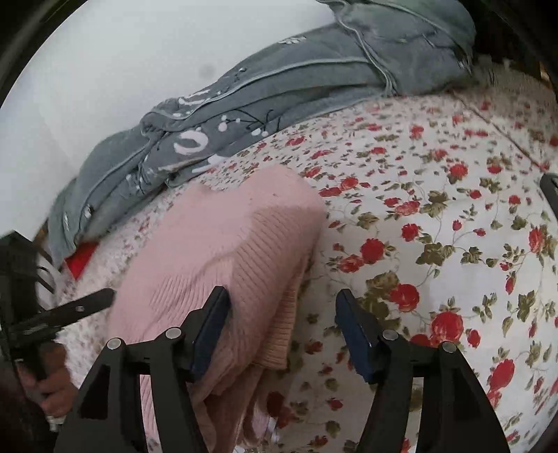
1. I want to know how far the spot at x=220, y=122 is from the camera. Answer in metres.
0.422 metres
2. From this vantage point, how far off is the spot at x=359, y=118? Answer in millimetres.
317 millimetres
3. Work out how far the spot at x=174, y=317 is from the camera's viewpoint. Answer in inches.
4.8 inches
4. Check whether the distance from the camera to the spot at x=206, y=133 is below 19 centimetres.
no
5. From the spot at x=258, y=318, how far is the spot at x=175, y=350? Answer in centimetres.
5.4 centimetres
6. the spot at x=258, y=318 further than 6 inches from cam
no
